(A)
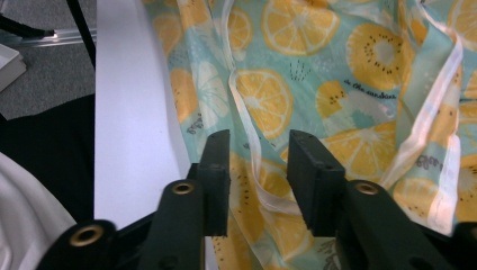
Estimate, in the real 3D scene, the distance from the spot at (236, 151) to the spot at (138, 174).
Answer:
Around 6.6cm
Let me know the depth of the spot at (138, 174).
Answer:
Around 14.1cm
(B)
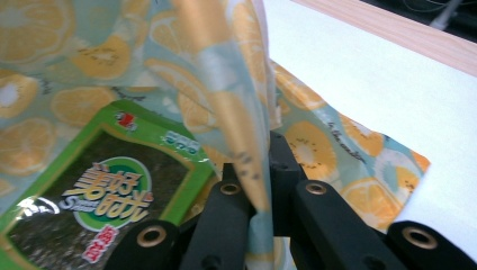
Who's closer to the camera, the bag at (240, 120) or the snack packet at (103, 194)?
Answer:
The bag
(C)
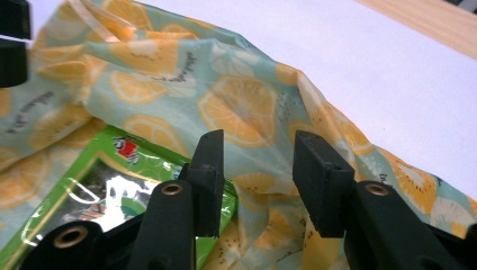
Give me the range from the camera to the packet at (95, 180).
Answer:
Around 15.5cm
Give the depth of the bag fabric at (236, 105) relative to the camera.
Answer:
Around 14.3cm
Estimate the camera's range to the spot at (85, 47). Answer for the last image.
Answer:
Around 15.6cm
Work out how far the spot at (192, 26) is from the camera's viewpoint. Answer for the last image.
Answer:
Around 16.7cm
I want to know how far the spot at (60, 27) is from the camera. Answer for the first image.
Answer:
Around 116.7cm
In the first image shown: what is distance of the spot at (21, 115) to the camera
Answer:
Around 92.0cm
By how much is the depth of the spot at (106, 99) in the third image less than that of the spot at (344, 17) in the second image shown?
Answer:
17.5cm
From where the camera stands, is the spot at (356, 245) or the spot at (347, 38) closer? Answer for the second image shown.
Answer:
The spot at (356, 245)
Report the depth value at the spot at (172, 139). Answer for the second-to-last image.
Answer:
Around 18.2cm
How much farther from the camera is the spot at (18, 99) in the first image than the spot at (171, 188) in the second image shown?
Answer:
79.2cm
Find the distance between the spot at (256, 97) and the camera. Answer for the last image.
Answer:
Around 13.6cm
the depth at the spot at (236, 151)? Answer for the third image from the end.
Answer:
Around 11.0cm
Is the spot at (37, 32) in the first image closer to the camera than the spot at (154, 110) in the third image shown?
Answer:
No
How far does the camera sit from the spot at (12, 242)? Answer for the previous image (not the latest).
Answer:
Around 14.8cm
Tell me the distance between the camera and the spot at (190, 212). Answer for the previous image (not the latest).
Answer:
Around 15.7cm
